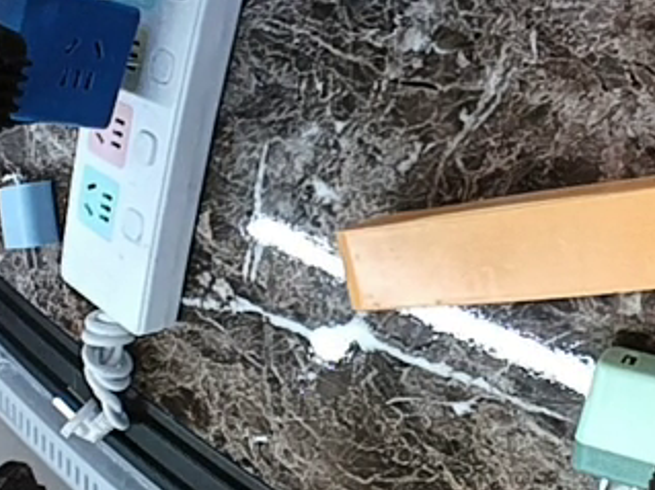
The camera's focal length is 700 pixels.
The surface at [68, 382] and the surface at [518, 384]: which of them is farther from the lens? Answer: surface at [68, 382]
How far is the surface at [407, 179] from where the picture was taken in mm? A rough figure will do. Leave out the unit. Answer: 293
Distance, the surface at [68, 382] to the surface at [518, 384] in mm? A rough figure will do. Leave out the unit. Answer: 325
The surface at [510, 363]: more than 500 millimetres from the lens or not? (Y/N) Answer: N.
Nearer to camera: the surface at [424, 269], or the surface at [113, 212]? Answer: surface at [424, 269]
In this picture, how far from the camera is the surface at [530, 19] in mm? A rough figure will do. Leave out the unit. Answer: 251
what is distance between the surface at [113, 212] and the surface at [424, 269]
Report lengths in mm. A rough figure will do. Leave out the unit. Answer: 192
